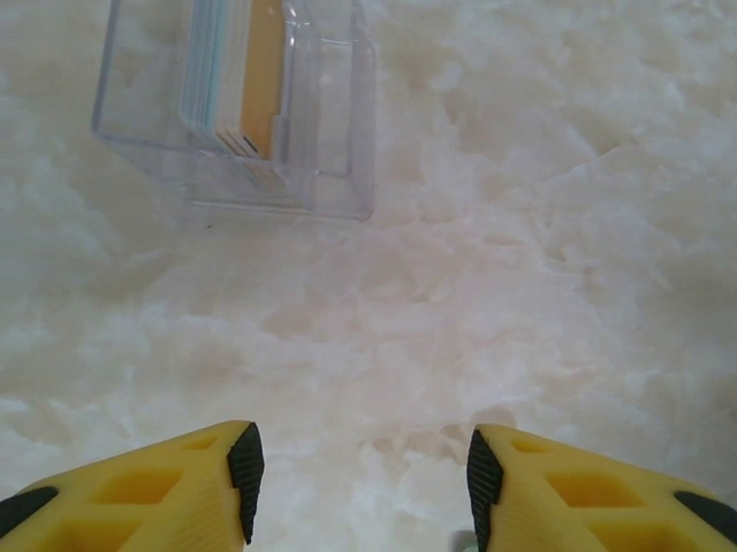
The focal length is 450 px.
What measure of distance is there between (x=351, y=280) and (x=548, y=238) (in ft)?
0.386

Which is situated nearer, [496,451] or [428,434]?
[496,451]

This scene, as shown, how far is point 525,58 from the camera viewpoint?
0.282 m

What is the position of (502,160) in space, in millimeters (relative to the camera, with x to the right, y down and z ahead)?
(83, -70, 265)

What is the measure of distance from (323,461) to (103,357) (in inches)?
4.49

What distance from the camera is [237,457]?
7.8 cm

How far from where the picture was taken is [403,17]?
0.896ft

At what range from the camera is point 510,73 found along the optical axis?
0.278 metres

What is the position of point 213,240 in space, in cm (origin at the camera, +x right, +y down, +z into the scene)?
(-7.4, -2.0, 22.8)

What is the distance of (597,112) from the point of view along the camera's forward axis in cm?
28.3

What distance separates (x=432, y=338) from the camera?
0.236m

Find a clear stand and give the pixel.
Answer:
(334,138)

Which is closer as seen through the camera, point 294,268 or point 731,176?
point 294,268

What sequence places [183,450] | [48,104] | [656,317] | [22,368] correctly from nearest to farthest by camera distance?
[183,450] < [22,368] < [48,104] < [656,317]

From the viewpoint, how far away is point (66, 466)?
198 mm

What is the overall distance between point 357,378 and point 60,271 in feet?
0.496

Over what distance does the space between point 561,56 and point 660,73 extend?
7.2 cm

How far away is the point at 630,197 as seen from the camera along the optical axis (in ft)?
0.901
